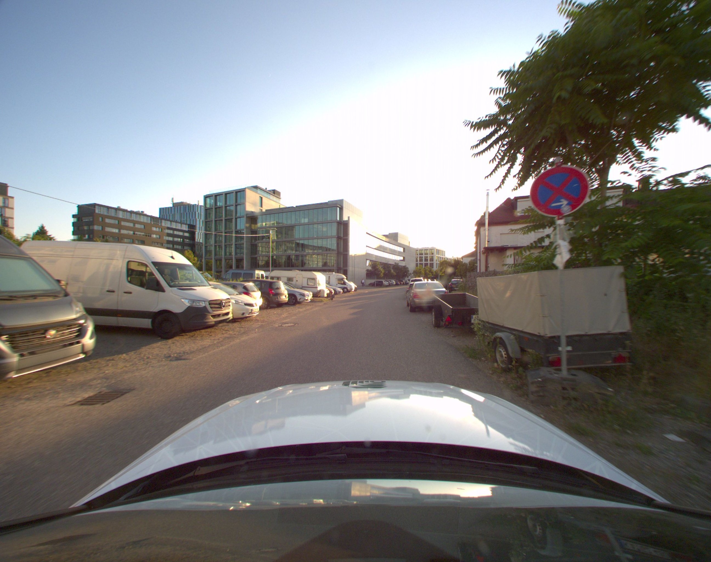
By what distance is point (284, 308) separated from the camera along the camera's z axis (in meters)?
15.1

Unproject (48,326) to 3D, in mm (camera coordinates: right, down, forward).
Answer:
(-4789, 721, 4082)

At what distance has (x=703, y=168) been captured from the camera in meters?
3.06

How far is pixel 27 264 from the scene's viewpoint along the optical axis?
4.78 meters

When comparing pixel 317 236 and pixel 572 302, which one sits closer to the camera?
pixel 572 302

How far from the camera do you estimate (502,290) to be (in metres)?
4.62

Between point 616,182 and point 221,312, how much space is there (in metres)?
9.17

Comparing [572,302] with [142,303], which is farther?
[142,303]

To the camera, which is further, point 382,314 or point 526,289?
point 382,314

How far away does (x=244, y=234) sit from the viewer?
69225mm

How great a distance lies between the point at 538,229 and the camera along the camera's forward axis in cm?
492

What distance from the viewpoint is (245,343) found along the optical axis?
6.82m

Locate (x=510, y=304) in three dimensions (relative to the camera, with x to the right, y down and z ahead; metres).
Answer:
(2.45, 0.41, 4.33)

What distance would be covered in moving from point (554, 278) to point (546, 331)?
0.74 metres

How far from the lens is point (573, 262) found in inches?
204

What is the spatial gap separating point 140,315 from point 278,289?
7990 mm

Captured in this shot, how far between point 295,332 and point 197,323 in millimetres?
2666

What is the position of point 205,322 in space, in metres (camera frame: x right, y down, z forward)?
(-4.31, 1.17, 7.40)

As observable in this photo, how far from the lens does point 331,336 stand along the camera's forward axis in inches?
299

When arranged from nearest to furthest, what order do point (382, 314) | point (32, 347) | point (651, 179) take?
point (651, 179), point (32, 347), point (382, 314)

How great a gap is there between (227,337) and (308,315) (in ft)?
16.0

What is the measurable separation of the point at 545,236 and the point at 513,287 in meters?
1.38

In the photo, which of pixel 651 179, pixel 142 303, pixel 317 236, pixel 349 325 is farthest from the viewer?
pixel 317 236
